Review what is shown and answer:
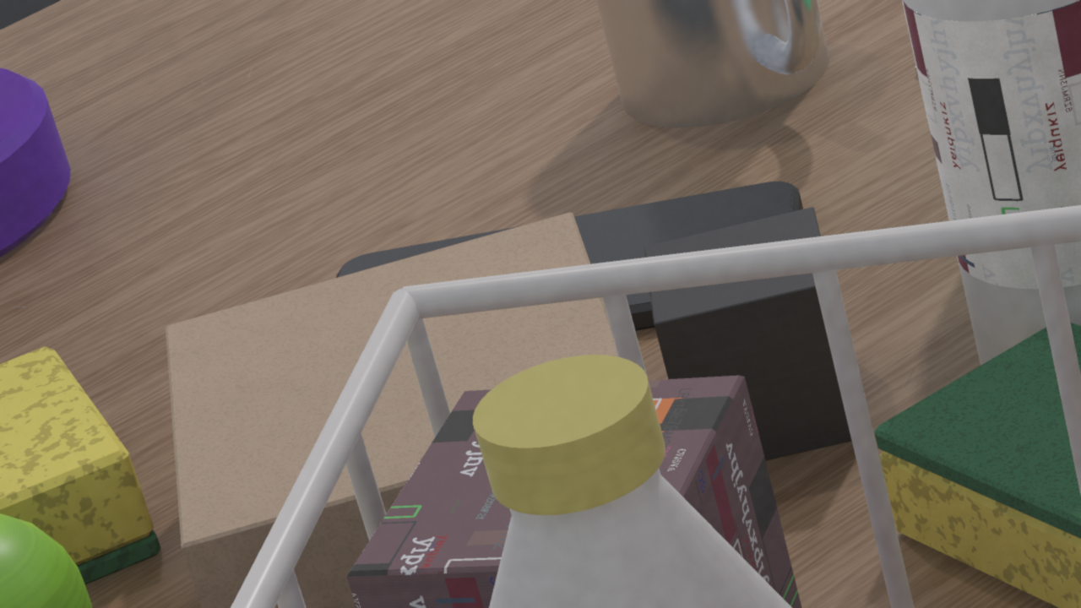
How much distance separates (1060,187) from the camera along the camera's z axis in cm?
86.5

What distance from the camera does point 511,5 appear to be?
49.45 inches

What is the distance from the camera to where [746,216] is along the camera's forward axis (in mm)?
1034

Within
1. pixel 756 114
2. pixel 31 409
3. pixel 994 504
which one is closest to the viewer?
pixel 994 504

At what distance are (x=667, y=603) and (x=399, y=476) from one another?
28.2 cm

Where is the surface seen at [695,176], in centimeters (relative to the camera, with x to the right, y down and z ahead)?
(4.9, -4.0, 108.8)

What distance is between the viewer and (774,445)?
36.07 inches

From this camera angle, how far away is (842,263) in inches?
29.12

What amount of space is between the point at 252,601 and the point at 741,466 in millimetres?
104

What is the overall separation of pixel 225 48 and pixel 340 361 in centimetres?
39.3

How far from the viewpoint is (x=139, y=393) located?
1.047 m

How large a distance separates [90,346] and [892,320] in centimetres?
26.5

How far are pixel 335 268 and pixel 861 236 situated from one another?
0.378 meters

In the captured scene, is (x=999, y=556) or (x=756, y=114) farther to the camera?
(x=756, y=114)

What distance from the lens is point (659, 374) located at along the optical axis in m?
0.976

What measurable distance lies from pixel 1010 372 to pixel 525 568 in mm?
309

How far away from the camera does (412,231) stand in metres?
1.103

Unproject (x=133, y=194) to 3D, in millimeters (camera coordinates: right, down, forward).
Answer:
(-139, -37, 1185)

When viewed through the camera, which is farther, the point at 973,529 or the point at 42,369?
the point at 42,369

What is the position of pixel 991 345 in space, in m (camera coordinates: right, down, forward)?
(0.117, 0.011, 0.903)

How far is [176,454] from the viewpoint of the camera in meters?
0.892

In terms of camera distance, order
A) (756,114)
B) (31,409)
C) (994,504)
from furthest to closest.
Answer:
1. (756,114)
2. (31,409)
3. (994,504)
